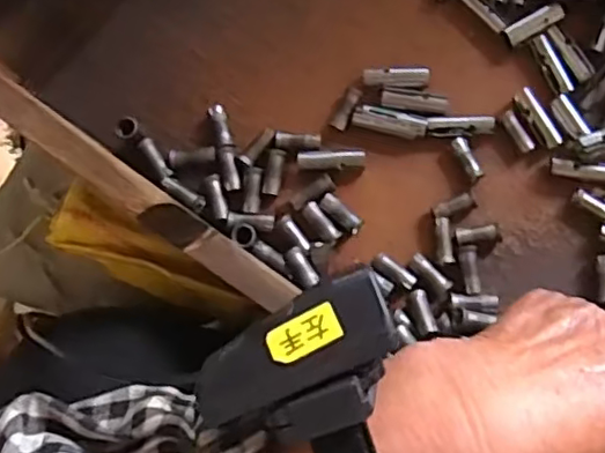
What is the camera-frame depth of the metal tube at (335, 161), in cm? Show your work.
Edge pixels: (296, 160), (366, 160)
Real size parallel to the image plane ≈ 3.8 cm
Size in the image = 366 − 296 = 70 px
Focal length ≈ 690 px
Distance from the camera = focal length × real size ÷ size in the image = 690 × 3.8 ÷ 70 = 37.5 cm
